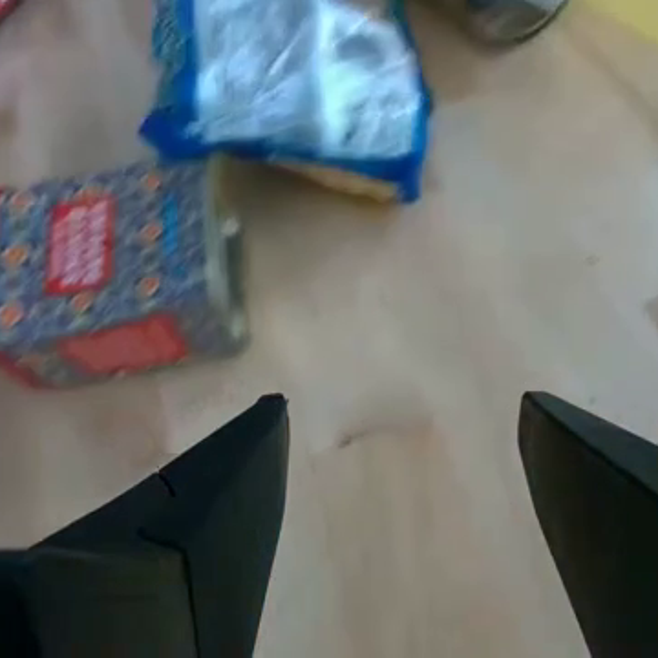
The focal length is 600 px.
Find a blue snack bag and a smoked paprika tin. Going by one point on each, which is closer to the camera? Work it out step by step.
Blue snack bag: pixel (293, 90), depth: about 23.9 cm
Smoked paprika tin: pixel (105, 282), depth: about 18.8 cm
Compare the depths: 18.8 < 23.9
Closer: smoked paprika tin
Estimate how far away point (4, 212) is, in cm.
20.2
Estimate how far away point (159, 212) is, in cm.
19.9
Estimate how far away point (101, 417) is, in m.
0.211
